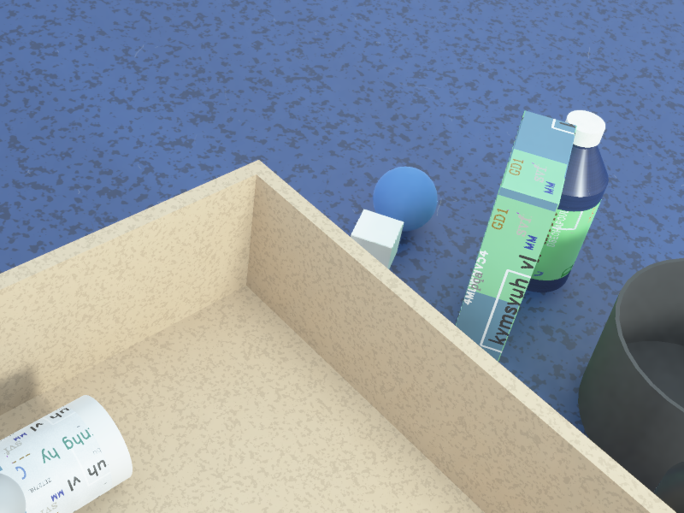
### Estimate the distance between the camera and the spot at (508, 129).
Approx. 38.8 inches

### Find the depth of the spot at (402, 210).
Approx. 32.1 inches

### Tell me the distance from the viewpoint to the ball at (406, 197).
Approx. 31.9 inches

### Let me know the depth of the box at (516, 230).
Approx. 25.1 inches

